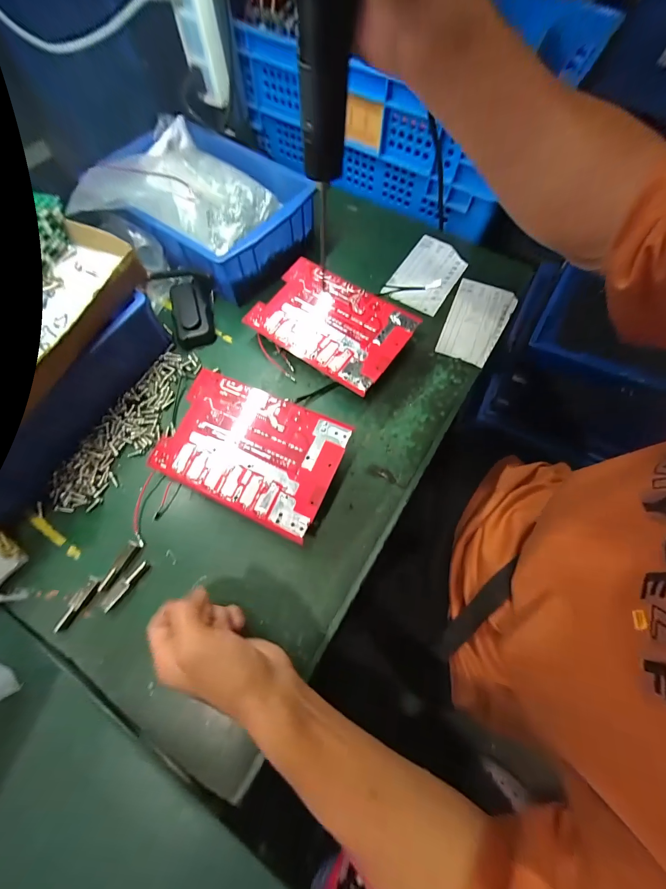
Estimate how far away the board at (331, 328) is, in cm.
43.3
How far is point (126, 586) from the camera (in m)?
0.323
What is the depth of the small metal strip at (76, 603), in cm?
31.5
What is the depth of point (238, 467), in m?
0.331
